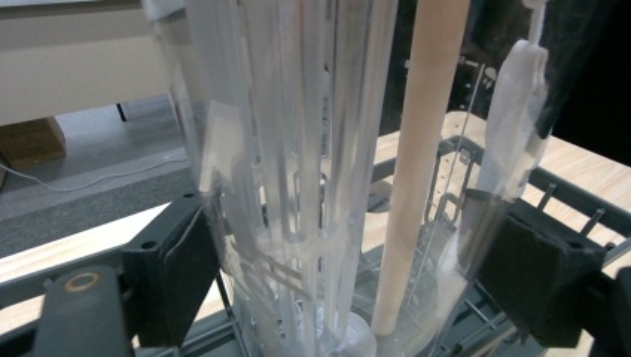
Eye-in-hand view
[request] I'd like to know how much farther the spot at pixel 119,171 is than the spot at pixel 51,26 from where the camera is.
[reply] It's 0.374 m deeper.
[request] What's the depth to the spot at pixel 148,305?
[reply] Approximately 0.067 m.
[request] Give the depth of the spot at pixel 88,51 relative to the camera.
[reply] Depth: 1.177 m.
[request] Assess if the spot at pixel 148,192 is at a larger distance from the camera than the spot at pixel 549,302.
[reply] Yes.
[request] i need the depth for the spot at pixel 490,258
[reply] 0.083 m or so.
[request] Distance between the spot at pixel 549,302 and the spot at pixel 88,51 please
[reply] Around 1.503 m.
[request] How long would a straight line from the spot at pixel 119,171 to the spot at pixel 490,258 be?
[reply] Roughly 1.672 m in a straight line.
